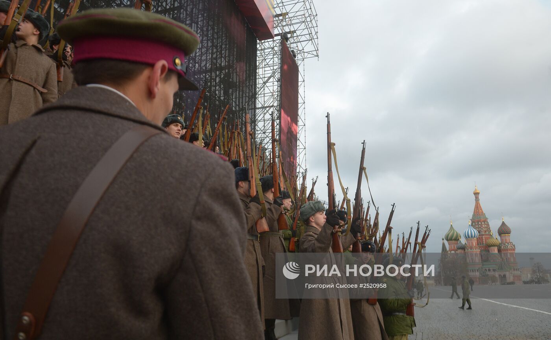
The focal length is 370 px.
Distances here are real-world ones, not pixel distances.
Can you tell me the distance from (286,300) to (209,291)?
3.90m

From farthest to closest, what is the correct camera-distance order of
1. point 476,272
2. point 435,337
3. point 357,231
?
point 476,272, point 435,337, point 357,231

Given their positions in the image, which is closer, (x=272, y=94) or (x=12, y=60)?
(x=12, y=60)

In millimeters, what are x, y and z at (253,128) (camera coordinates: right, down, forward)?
(-1004, -1874, 16812)

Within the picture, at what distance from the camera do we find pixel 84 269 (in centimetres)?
72

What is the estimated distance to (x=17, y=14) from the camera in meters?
2.52

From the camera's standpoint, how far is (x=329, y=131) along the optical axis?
4.94 metres

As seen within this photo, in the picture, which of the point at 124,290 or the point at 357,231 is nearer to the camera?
the point at 124,290

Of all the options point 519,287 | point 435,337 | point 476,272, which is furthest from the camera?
point 476,272

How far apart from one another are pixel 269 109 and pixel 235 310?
791 inches

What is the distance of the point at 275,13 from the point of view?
21.0 meters

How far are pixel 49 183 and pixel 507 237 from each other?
74315mm

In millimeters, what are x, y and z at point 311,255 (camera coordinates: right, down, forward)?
(381, 901, 3938)

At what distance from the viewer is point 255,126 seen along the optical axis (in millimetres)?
17891

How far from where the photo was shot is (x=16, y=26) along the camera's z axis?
2.46 metres

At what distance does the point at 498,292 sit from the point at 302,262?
104 ft

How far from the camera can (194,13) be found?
12094 mm

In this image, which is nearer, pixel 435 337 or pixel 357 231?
pixel 357 231

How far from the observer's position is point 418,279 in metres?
7.96

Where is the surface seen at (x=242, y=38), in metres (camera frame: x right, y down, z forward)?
(-1.47, -5.80, 16.42)

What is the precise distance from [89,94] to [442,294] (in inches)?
1254

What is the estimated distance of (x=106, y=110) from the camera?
865 millimetres

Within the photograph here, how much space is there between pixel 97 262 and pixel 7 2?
9.54 ft
